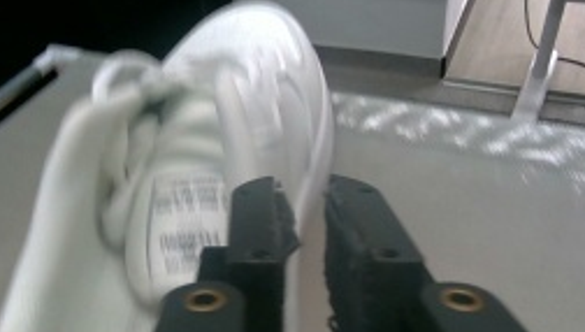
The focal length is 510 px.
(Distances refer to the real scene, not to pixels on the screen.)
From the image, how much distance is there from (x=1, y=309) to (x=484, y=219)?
0.23 m

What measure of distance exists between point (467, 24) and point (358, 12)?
496mm

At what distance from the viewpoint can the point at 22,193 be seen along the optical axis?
27.8 cm

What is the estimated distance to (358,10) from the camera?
1.68 metres

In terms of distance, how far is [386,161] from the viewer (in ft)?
0.86

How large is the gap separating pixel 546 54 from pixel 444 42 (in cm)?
29.2

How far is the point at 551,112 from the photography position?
1.54 metres

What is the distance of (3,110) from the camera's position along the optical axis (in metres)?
0.36

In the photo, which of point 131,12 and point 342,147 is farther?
point 131,12

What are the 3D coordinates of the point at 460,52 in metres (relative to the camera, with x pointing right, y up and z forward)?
(0.581, 0.393, 1.814)

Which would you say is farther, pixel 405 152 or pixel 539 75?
pixel 539 75

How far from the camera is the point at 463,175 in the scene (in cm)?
25.1

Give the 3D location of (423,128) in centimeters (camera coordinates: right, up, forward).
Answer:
(6.9, 1.9, 27.5)

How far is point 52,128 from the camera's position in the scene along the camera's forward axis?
0.32 metres

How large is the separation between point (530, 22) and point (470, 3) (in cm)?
22.3

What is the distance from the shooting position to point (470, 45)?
72.33 inches

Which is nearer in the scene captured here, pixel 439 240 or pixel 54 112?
pixel 439 240
